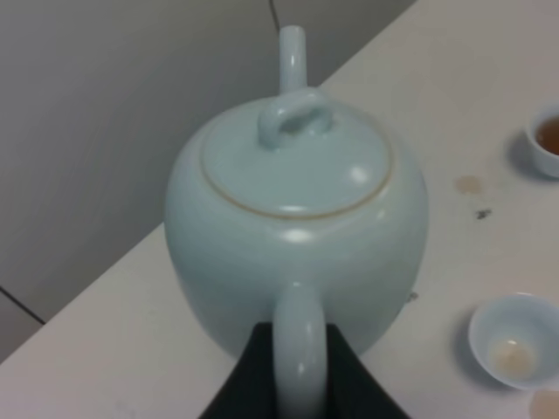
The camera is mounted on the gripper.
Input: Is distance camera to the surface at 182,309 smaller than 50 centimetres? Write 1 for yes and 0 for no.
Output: 1
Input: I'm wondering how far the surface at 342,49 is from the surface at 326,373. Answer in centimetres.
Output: 68.8 centimetres
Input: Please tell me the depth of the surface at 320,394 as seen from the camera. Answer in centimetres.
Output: 9.1 centimetres
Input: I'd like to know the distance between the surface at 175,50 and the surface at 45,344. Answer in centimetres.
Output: 30.8 centimetres
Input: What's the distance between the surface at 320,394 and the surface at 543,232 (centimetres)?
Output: 33.8 centimetres
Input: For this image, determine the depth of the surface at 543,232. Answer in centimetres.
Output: 37.9 centimetres
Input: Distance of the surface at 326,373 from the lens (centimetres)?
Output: 9.4 centimetres
